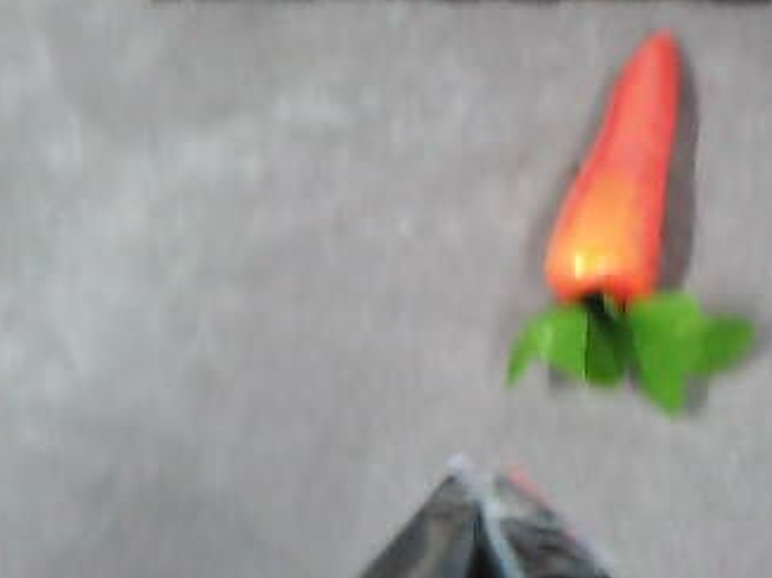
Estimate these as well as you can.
The carrot at (607, 240) lies ahead of the gripper tips, along the gripper axis, by 23.7 cm.
The side offset from the fingertips to the carrot at (607, 240) works out to 4.5 cm to the right.
